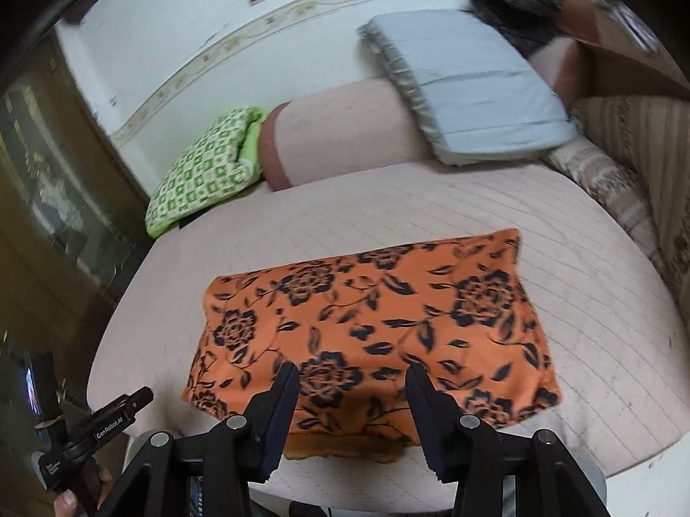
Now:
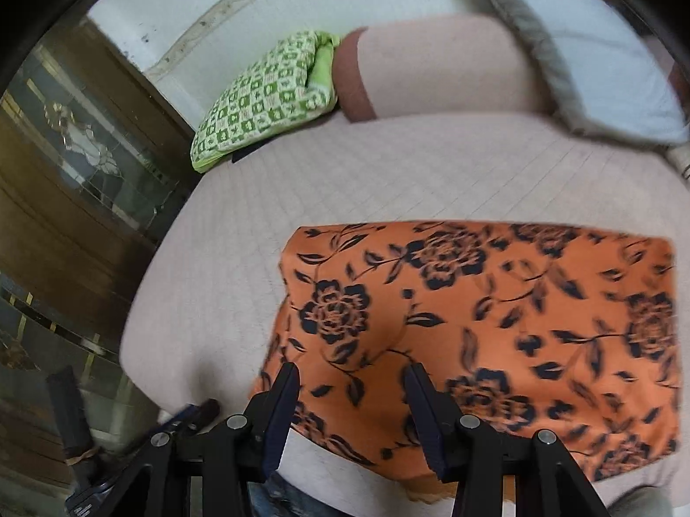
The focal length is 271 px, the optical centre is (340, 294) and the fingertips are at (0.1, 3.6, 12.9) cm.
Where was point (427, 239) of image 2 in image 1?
[295, 274]
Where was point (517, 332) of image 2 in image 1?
[351, 324]
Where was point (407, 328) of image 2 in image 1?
[278, 333]
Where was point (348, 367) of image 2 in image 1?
[242, 365]
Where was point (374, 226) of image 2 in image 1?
[265, 270]
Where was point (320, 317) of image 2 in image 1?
[226, 334]
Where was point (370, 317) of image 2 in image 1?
[256, 330]
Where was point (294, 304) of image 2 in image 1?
[210, 327]
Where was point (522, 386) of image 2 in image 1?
[355, 360]
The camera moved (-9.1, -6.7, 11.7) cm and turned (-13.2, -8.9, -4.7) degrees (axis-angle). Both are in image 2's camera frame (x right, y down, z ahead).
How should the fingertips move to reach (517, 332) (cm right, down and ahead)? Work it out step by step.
Same point in image 1: (351, 324)
Lens distortion: too large to triangulate
Depth ≈ 19.9 cm
Right of the camera ≈ 15.6 cm
Down from the camera ≈ 3.3 cm
Offset = (right, down, depth) - fingertips = (15.6, 3.3, 19.9) - (0.1, 3.6, 12.9) = (15.5, -0.3, 7.0) cm
Between the fingers? no
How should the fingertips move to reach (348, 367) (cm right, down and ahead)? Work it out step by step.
Same point in image 1: (242, 365)
Lens distortion: small
Without the rotation = (242, 365) rotated by (13.2, 8.9, 4.7) degrees = (287, 293)
Shift in y = 293 - 367 = -74 px
Pixels from centre = 293 - 294 = -1 px
Depth = (focal length · move down - pixels from centre · move ahead) / shift = (271 · (-6.7) - (-1) · 11.7) / (-74) = (-1815.7 - (-11.7)) / (-74) = -1804 / (-74) = 24.4 cm
Right of the camera ≈ 0.7 cm
Down from the camera ≈ 6.8 cm
Offset = (right, down, depth) - fingertips = (0.7, 6.8, 24.4) - (0.1, 3.6, 12.9) = (0.6, 3.2, 11.5) cm
Between the fingers? no
